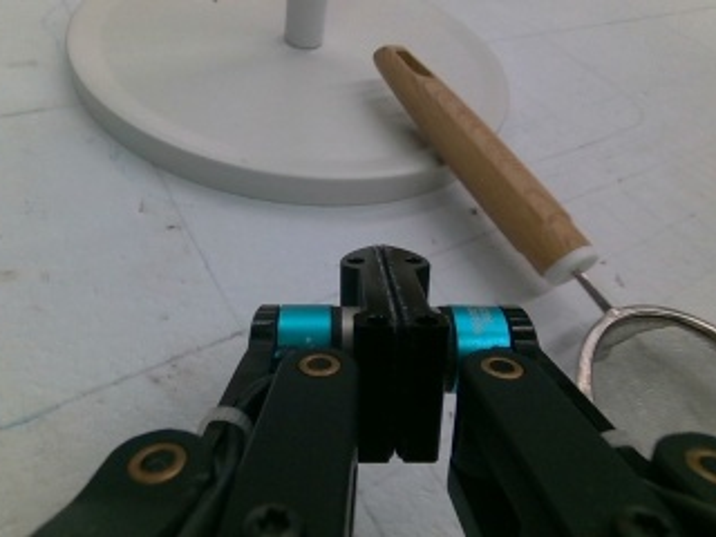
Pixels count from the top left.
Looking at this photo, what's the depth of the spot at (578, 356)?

14.8 centimetres

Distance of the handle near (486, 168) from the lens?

17.4 centimetres

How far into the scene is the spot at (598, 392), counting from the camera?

15.2 centimetres

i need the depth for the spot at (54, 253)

14.4 centimetres

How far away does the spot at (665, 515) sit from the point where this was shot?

4.6 centimetres

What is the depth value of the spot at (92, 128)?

18.3 centimetres

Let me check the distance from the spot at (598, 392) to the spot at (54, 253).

17.2 centimetres

